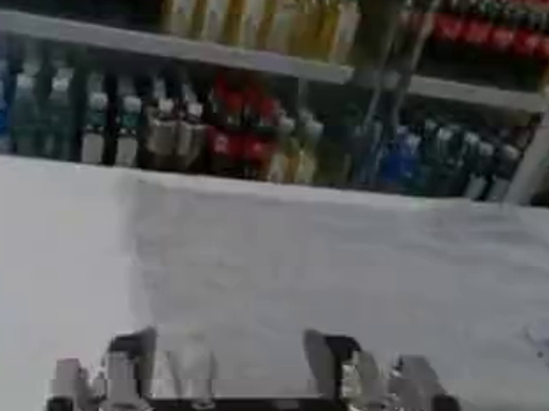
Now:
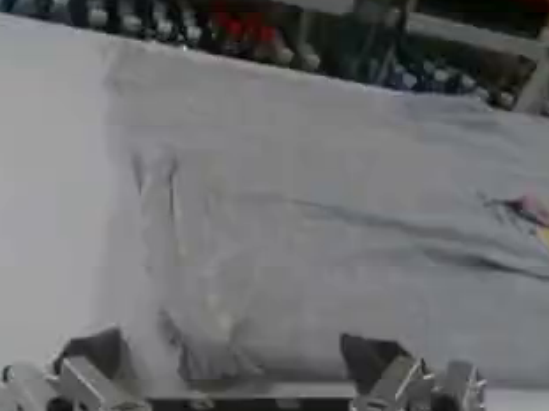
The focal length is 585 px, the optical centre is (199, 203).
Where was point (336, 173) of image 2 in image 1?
[379, 326]
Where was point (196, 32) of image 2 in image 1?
[198, 108]
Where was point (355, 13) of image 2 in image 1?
[356, 79]
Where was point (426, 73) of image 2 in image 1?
[428, 131]
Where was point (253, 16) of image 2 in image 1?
[253, 86]
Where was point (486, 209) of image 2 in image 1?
[540, 351]
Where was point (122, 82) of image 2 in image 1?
[144, 232]
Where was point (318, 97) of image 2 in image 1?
[345, 221]
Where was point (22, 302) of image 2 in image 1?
out of view
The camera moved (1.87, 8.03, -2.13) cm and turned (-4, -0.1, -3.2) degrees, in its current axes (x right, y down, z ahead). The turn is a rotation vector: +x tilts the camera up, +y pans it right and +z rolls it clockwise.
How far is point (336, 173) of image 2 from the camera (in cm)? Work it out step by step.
Match in image 1: (379, 326)
Lens distortion: small
Corrected for the turn = (379, 326) rotated by (4, 0.1, 3.2) degrees = (372, 294)
Parallax in y = 294 − 173 = 121 px
Pixels from centre = 294 − 203 = 91 px
Depth = (focal length × move down − pixels from centre × move ahead) / parallax = (585 × 8.03 − 91 × (-2.13)) / 121 = (4697.55 − (-193.83)) / 121 = 4891.38 / 121 = 40.4 cm
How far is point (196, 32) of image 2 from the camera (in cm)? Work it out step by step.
Match in image 1: (198, 108)
Lens distortion: small
Corrected for the turn = (198, 108) rotated by (4, 0.1, 3.2) degrees = (206, 66)
Parallax in y = 66 − 32 = 34 px
Pixels from centre = 66 − 203 = -137 px
Depth = (focal length × move down − pixels from centre × move ahead) / parallax = (585 × 8.03 − (-137) × (-2.13)) / 34 = (4697.55 − 291.81) / 34 = 4405.74 / 34 = 129.6 cm
